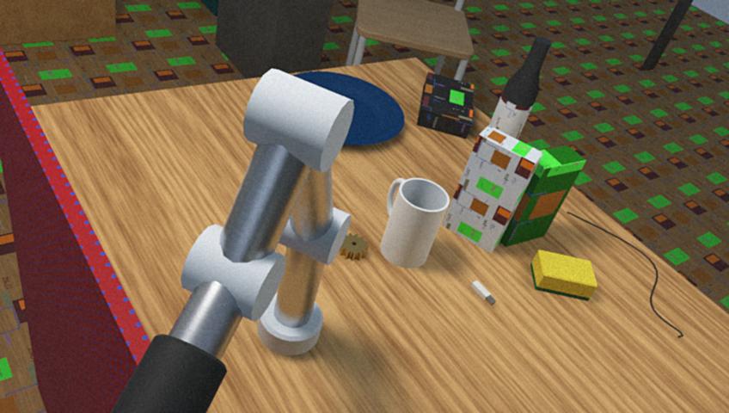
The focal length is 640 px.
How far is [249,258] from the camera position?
49.6 cm

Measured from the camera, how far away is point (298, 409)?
2.345 ft

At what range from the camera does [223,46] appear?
2806 mm

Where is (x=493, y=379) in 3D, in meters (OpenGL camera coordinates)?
(0.164, -0.219, -0.810)

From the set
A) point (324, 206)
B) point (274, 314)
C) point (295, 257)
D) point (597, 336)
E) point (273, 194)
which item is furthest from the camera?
point (597, 336)

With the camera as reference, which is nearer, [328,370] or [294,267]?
[294,267]

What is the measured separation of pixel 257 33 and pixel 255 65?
13.3 centimetres

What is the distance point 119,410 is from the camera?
0.447 m

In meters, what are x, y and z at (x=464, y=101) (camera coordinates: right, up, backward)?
(0.201, 0.211, -1.279)

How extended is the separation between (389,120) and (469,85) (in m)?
0.234

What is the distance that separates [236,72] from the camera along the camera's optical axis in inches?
107.43

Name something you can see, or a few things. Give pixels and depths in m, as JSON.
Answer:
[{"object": "box", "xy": [491, 188], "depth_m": 0.941}, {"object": "sponge", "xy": [563, 275], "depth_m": 0.942}]

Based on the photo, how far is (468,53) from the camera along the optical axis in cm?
230.0

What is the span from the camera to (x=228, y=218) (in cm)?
50.3

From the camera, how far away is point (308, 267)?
69.0 cm

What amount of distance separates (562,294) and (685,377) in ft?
0.642

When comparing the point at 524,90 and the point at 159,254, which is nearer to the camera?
the point at 159,254

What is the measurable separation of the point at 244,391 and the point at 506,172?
1.539 ft
